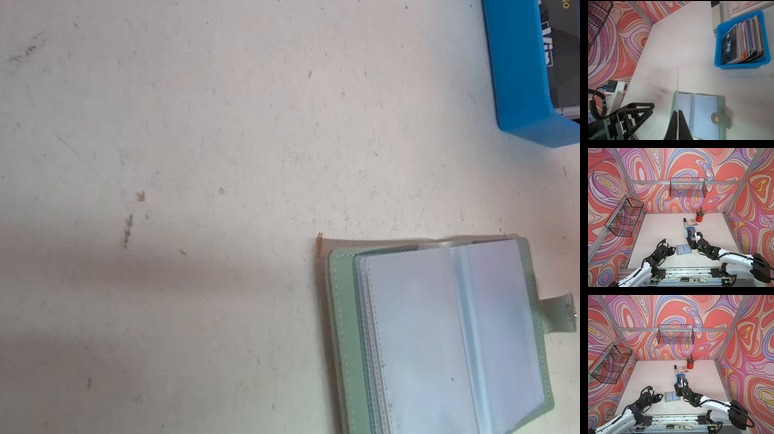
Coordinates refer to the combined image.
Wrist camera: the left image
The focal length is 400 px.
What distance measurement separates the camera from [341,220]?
178 mm

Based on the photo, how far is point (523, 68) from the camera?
23.1 cm

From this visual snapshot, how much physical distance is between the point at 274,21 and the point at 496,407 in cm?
20.5

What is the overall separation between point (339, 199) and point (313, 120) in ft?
0.112

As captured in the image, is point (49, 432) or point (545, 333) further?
point (545, 333)

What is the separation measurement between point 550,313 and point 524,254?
38mm

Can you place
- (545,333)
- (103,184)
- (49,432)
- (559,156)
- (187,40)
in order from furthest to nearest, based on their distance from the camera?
(559,156) > (545,333) > (187,40) > (103,184) > (49,432)

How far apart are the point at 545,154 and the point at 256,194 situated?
0.242 meters

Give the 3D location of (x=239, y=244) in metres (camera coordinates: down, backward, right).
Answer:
(0.010, -0.155, -0.017)

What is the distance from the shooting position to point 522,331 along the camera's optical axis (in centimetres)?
21.1

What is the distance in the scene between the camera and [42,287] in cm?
12.8

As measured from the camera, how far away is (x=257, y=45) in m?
0.177

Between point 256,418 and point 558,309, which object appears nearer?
point 256,418

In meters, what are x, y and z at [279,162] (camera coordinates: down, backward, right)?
(-0.020, -0.170, -0.002)

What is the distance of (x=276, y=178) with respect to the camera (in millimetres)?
167

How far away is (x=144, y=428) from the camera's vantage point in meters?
0.130

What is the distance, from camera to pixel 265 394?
14.6 cm

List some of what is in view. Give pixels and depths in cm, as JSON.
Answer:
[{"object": "tray", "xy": [512, 53], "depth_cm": 24.0}, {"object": "holder", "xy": [440, 369], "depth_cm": 17.0}]
